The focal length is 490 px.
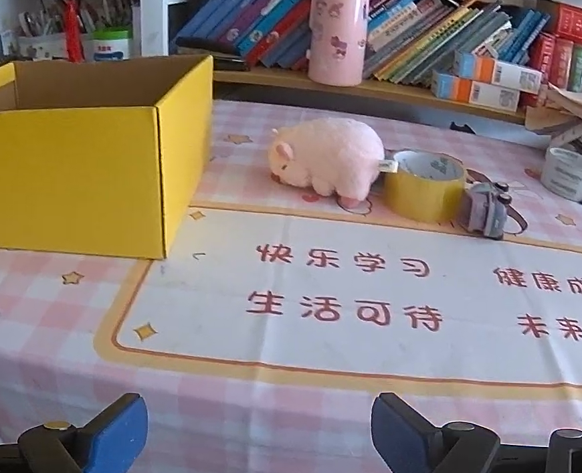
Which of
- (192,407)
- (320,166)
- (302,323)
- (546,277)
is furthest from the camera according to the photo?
(320,166)

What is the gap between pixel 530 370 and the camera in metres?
0.294

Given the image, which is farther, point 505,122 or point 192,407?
point 505,122

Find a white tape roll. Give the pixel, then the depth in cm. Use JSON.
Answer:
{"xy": [570, 173], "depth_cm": 55.3}

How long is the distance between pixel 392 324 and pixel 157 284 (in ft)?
0.532

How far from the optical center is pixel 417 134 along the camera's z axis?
0.704 m

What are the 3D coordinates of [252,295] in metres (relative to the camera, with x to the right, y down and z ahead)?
(-0.026, 0.040, 0.336)

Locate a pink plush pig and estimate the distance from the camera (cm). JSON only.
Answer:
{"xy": [329, 163], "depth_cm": 44.9}

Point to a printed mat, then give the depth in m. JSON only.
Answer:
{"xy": [409, 300], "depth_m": 0.349}

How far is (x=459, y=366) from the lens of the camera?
29.3 centimetres

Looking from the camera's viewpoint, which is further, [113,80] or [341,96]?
[341,96]

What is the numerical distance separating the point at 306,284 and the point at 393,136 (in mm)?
391

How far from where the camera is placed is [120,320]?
0.301 meters

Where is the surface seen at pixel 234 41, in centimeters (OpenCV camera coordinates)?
(-9.1, -33.4, 80.2)

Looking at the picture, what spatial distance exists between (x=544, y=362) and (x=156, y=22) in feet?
2.305

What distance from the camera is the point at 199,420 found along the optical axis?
0.261 metres

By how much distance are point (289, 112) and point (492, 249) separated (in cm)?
39.8

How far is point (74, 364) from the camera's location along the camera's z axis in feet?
0.863

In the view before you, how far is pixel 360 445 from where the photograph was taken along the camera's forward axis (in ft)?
0.849

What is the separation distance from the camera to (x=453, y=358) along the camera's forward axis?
0.300 m

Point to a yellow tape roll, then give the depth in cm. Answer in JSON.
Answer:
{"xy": [426, 183], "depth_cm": 44.2}
